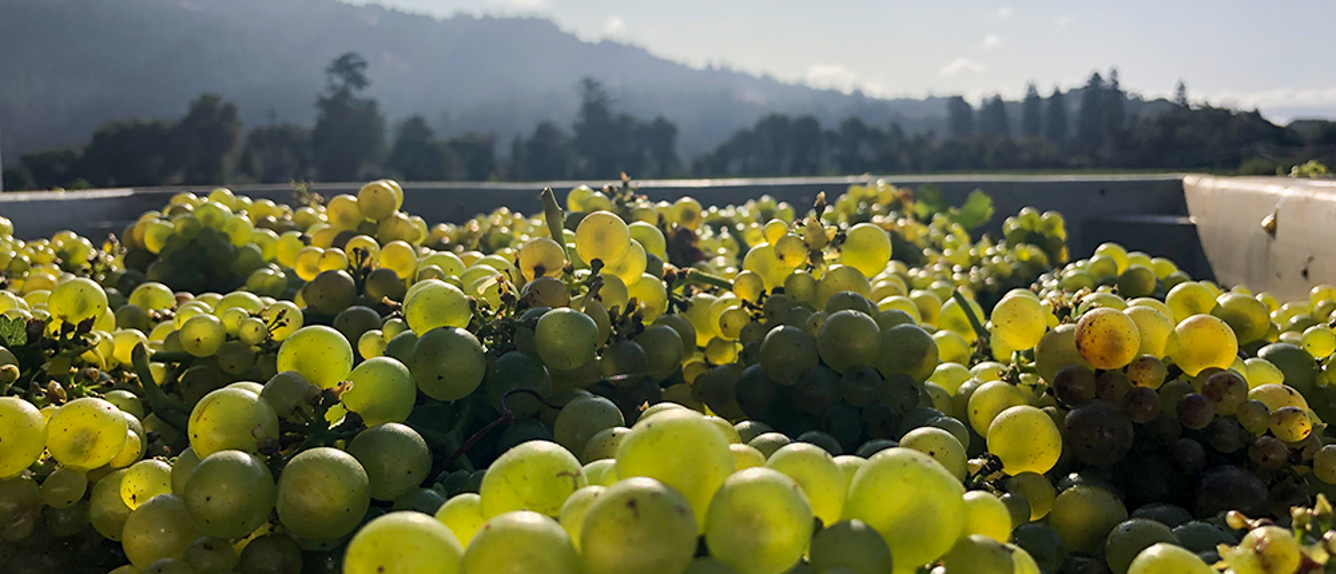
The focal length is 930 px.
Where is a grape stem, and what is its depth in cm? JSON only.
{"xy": [156, 391], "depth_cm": 21.1}
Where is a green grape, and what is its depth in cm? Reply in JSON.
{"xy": [678, 455], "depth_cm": 12.8}
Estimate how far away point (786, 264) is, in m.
0.26
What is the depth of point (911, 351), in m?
0.22
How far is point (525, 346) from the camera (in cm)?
20.3
